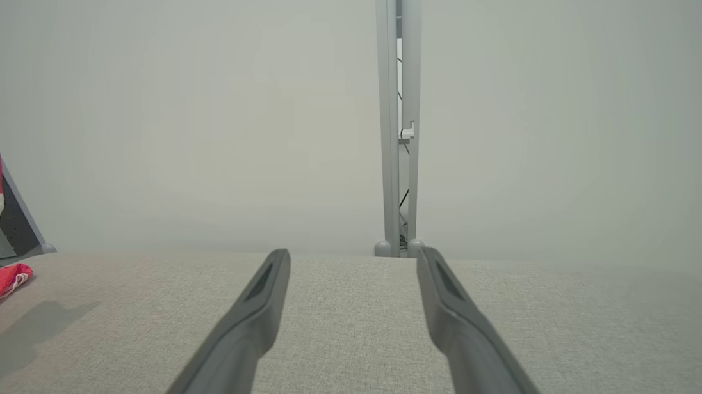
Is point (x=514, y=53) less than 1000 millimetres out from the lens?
Yes
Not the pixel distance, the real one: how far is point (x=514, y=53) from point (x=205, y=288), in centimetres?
60.9 centimetres
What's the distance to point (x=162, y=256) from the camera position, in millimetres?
487 millimetres
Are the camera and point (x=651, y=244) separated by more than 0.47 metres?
Yes
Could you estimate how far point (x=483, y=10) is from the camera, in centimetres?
55.2 centimetres
